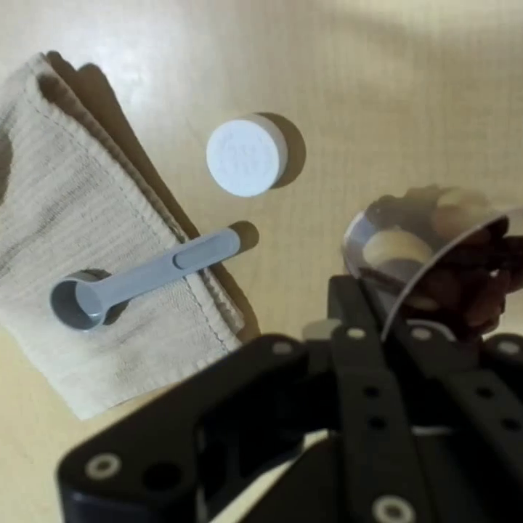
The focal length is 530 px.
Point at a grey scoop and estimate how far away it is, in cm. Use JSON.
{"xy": [146, 274], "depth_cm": 34.3}
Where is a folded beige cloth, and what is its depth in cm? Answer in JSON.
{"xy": [15, 203], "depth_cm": 35.9}
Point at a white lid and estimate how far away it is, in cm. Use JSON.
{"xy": [246, 157], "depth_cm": 29.4}
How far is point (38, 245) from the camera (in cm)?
37.0
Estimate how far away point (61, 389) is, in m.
0.43
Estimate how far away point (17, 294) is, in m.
0.40
